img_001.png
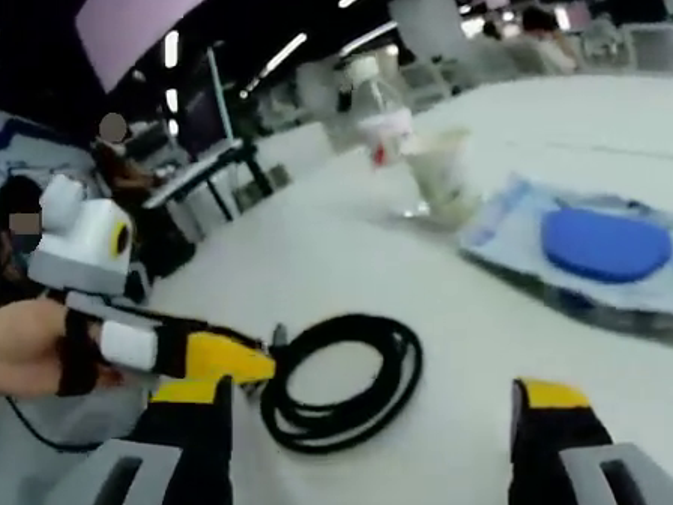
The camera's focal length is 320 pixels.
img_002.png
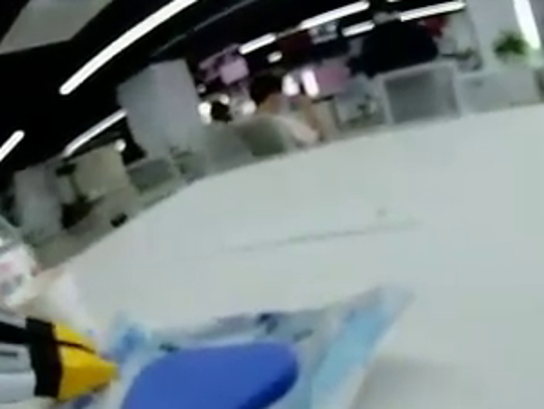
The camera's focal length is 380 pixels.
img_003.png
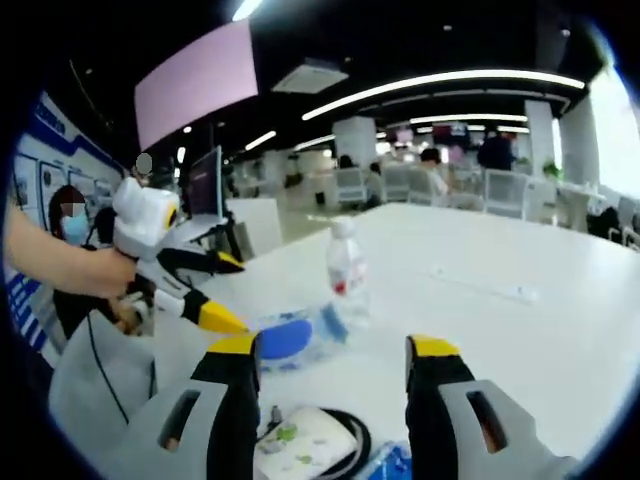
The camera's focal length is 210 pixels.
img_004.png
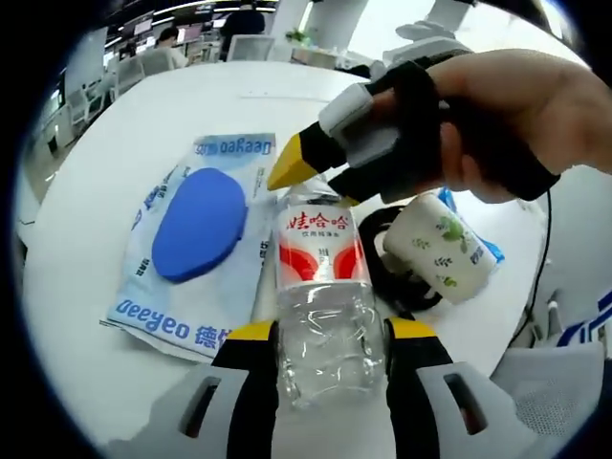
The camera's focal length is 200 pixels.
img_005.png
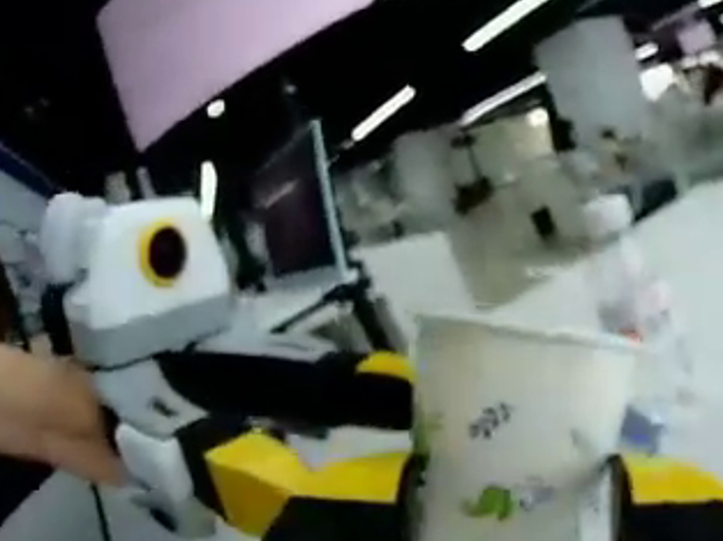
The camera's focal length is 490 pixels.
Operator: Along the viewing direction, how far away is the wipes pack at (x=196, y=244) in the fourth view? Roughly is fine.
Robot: 13 cm or so.
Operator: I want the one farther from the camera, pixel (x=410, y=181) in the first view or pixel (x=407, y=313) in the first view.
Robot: My answer is pixel (x=410, y=181) in the first view.
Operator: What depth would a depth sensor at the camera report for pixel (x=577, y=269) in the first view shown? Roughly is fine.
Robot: Maybe 16 cm.
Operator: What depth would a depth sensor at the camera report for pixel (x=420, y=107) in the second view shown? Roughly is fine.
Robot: Looks like 191 cm.
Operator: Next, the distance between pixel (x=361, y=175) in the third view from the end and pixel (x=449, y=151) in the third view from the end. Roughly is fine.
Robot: Around 149 cm.
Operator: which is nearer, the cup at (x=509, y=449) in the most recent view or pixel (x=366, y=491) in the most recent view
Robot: Pixel (x=366, y=491) in the most recent view, I think.
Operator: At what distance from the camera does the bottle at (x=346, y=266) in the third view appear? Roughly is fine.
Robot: 30 cm, roughly.
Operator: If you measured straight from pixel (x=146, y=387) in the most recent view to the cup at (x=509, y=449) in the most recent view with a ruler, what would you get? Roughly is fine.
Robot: approx 13 cm
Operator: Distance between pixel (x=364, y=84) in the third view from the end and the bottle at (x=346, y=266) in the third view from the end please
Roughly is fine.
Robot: Around 451 cm, point to point.
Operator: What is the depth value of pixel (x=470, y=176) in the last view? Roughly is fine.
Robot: I'd say 522 cm.
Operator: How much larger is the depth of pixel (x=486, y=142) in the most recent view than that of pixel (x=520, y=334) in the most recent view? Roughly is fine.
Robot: It's 497 cm deeper.
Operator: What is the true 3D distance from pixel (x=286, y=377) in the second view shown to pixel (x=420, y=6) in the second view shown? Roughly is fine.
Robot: Somewhere around 562 cm.
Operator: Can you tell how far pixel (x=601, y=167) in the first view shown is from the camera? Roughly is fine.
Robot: 25 cm or so.
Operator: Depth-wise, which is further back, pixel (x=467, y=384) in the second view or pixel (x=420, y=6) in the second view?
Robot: Pixel (x=420, y=6) in the second view is more distant.
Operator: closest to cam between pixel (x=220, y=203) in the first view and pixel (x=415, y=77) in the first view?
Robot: It's pixel (x=220, y=203) in the first view.
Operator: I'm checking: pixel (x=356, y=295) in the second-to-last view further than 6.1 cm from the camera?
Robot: yes
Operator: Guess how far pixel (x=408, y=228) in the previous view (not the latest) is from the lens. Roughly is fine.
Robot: About 13 cm.
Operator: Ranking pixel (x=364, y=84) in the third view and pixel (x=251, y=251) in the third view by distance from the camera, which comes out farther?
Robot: Pixel (x=364, y=84) in the third view is deeper.
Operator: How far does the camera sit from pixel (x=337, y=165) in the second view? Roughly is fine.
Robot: Estimated at 67 cm.
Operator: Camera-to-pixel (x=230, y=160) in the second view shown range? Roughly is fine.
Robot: That's 291 cm.
